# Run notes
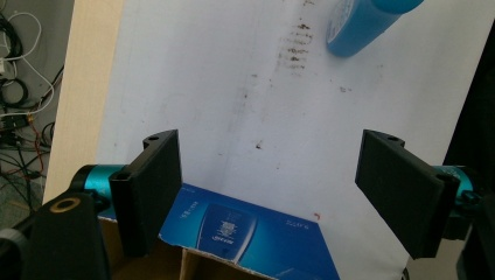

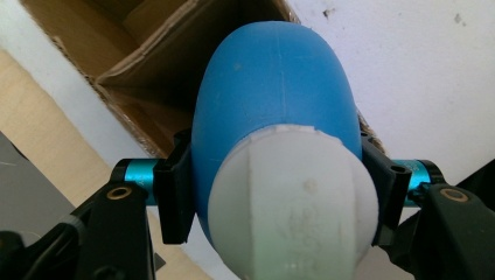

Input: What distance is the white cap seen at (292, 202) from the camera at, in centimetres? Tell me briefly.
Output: That's 5.2cm.
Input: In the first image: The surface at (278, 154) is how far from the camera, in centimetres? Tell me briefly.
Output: Estimated at 37.3cm.
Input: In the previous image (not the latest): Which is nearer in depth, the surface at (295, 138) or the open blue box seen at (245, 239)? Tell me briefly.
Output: That's the open blue box seen at (245, 239).
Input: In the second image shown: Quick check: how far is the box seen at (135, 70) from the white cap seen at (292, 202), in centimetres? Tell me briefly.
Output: roughly 12.4cm
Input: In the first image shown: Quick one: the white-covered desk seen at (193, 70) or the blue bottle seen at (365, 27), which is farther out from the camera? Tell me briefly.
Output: The white-covered desk, it's more distant.
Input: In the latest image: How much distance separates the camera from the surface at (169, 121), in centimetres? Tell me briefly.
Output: Roughly 18.6cm from the viewpoint.
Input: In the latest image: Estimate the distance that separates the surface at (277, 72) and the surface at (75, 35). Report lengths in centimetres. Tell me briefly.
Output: My estimate is 13.7cm.
